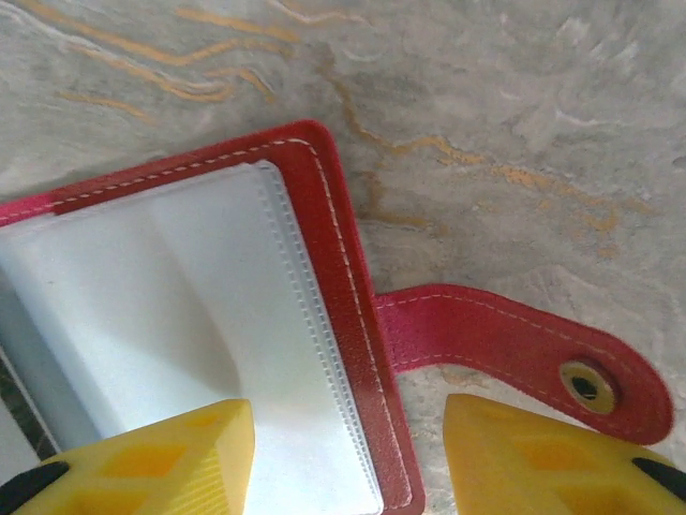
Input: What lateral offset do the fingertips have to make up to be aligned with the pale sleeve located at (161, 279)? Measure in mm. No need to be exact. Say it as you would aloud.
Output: Left by forty-two millimetres
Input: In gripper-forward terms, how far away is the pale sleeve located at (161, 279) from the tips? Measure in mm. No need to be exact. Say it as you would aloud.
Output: Twelve millimetres
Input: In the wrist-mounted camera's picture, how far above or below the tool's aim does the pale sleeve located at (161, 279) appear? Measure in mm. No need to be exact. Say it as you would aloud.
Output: Up by twenty-eight millimetres
